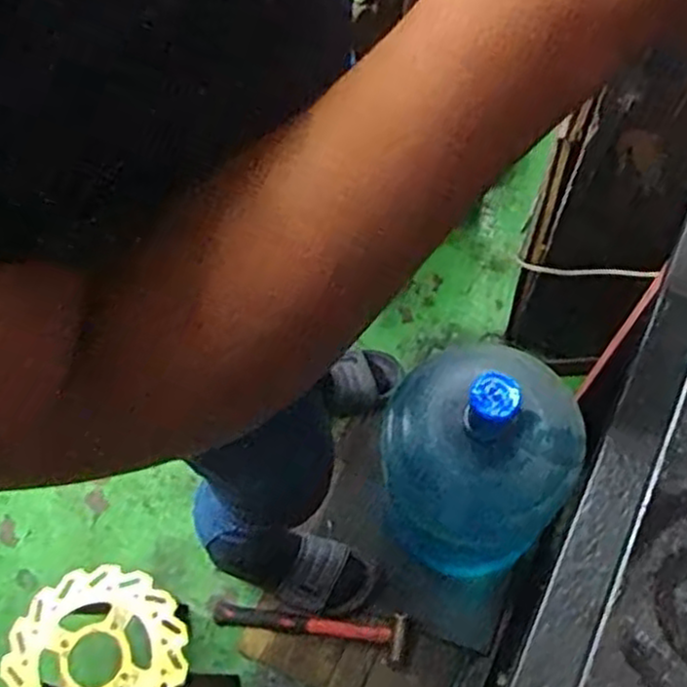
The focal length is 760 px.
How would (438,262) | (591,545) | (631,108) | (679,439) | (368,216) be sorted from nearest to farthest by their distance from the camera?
(679,439) < (368,216) < (591,545) < (631,108) < (438,262)

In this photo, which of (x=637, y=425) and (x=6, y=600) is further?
(x=6, y=600)

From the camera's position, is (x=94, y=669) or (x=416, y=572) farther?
(x=416, y=572)

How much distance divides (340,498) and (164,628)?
1.549ft

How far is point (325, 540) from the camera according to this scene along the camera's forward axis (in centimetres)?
121.9

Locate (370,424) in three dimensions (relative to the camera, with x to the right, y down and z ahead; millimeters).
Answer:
(47, 138, 1288)

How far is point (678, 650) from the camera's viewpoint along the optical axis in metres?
0.181

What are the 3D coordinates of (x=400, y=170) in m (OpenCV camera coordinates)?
(0.019, -0.055, 0.246)

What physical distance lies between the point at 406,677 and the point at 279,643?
20.8cm

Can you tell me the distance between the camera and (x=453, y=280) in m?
1.426

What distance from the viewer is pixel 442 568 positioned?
1.193 meters

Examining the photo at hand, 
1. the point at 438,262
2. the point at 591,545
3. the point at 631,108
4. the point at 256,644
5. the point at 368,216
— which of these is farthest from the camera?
the point at 438,262

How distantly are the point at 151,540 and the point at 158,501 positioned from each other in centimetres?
6.5

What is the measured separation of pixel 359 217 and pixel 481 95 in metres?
0.053

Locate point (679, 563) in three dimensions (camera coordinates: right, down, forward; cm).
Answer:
(8.8, 5.7, 19.0)

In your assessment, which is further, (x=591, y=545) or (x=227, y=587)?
(x=227, y=587)

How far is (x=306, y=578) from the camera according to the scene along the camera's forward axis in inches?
46.40

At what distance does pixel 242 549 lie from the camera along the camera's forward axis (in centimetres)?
121.4

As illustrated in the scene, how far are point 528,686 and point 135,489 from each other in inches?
43.03

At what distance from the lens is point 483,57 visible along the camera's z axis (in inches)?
8.97

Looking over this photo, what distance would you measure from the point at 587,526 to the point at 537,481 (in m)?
0.594

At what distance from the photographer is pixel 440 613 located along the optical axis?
1.161 meters

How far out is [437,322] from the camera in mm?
1387
